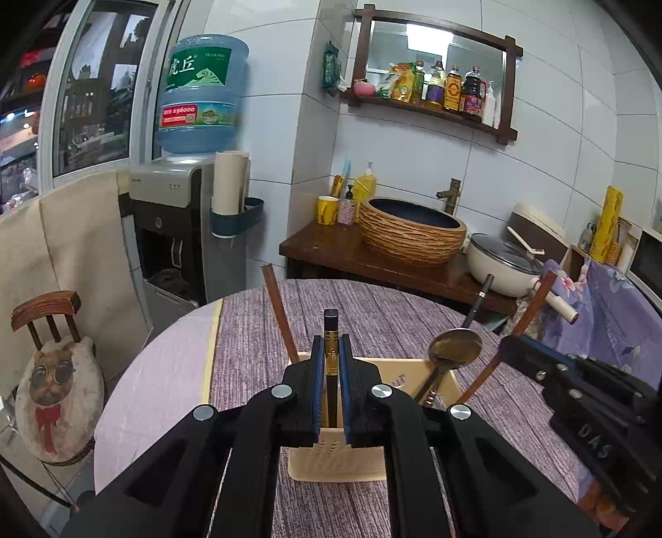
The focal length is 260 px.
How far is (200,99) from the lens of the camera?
48.8 cm

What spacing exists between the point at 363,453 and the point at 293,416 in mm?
144

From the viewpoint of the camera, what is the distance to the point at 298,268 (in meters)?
0.89

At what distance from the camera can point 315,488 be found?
21.0 centimetres

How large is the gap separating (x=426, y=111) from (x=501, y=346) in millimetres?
1019

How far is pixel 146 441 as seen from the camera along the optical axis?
0.657 feet

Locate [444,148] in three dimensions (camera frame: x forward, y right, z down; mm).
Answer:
(897, 475, -548)

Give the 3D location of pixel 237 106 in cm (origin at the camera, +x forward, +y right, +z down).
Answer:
(62.5, -29.8, -53.9)

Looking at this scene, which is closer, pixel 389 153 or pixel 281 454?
pixel 281 454

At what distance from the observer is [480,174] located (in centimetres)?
89.2

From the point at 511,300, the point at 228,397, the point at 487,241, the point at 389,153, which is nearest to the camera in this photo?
the point at 228,397

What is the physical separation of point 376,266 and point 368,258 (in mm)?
48

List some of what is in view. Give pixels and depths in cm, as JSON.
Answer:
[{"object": "beige perforated plastic utensil holder", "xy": [334, 455], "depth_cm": 16.8}]

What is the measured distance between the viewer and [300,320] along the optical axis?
470 mm

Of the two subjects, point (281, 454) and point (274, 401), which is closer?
point (274, 401)

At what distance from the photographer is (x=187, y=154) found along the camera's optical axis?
1.931 feet

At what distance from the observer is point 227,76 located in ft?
1.63

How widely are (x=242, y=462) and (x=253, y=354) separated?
35.3cm
